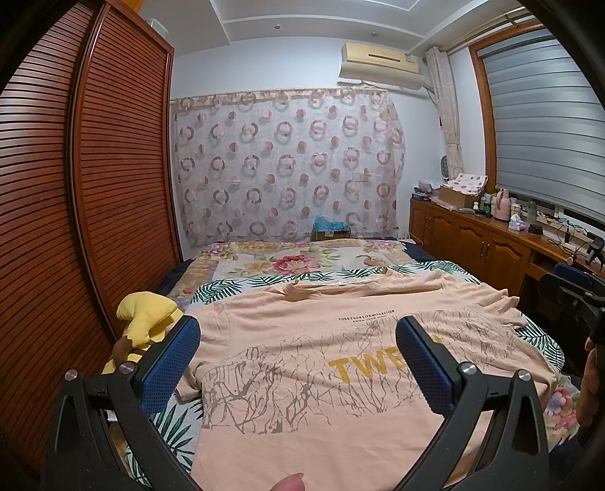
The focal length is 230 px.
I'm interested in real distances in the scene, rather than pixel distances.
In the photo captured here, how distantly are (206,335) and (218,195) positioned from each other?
187.9cm

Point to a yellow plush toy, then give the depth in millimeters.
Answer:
[146, 314], 437 millimeters

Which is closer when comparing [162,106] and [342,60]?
[162,106]

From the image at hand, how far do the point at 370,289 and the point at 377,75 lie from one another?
2.08 metres

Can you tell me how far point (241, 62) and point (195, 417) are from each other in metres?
2.40

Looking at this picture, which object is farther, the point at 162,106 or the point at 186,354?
the point at 162,106

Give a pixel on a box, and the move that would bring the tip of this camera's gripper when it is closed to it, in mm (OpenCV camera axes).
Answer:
(331, 228), offset (297, -260, 1903)

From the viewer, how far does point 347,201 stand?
81.96 inches

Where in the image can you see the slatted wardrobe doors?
(94, 188)

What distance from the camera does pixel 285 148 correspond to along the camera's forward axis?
189.7 centimetres

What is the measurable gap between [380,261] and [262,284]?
0.91 metres

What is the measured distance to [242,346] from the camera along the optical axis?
0.991 ft

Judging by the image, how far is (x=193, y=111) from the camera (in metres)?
1.68

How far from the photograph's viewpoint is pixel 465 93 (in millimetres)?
1296

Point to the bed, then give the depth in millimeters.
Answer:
(303, 260), 1273 millimeters

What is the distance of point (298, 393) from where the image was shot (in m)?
0.23

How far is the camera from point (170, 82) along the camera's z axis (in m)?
0.90

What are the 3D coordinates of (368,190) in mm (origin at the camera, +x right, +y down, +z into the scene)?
(652, -584, 2030)

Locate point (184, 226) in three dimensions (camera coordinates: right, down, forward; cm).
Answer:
(-108.2, -26.4, 205.2)

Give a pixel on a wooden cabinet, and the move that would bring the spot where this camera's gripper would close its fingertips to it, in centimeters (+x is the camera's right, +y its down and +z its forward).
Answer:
[484,241], offset (120.0, -11.2, 100.6)

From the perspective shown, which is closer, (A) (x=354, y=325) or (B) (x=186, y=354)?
(B) (x=186, y=354)

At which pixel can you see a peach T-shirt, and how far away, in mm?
(303, 352), 291 mm

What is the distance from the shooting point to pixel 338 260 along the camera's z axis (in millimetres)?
1261
